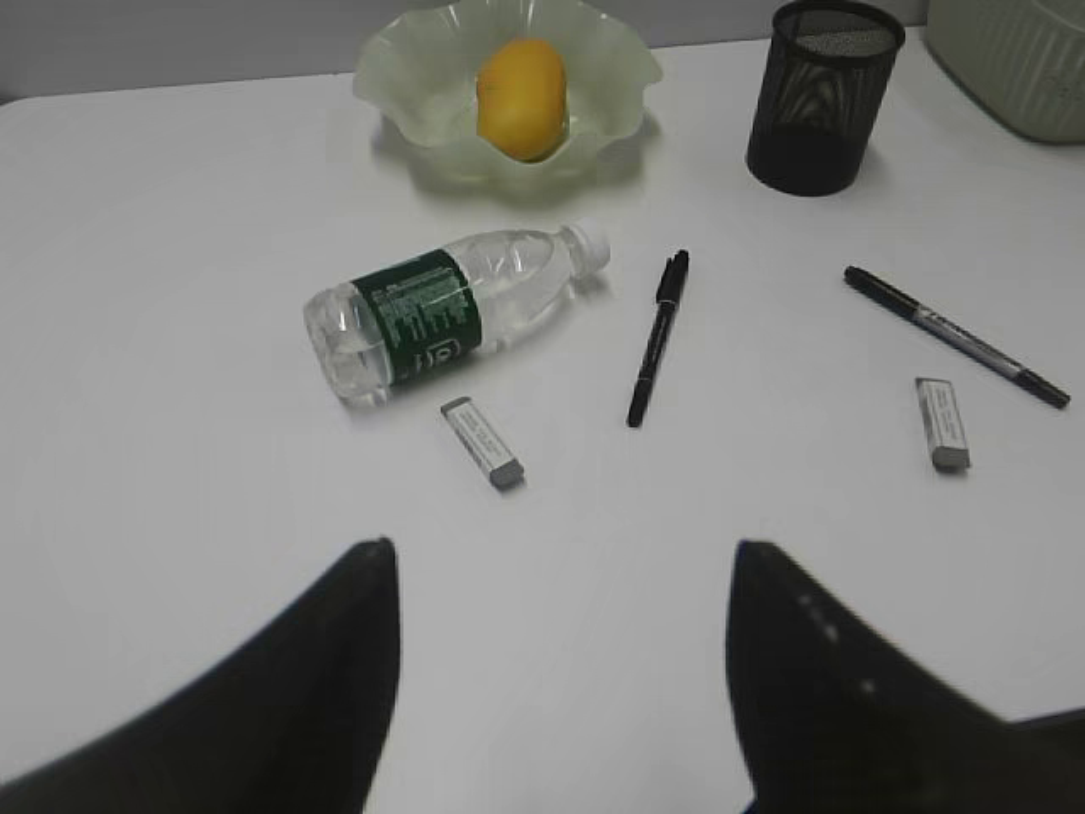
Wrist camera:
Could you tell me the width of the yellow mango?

My estimate is 5.9 centimeters.

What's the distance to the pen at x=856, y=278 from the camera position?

The depth is 51.1 centimeters.

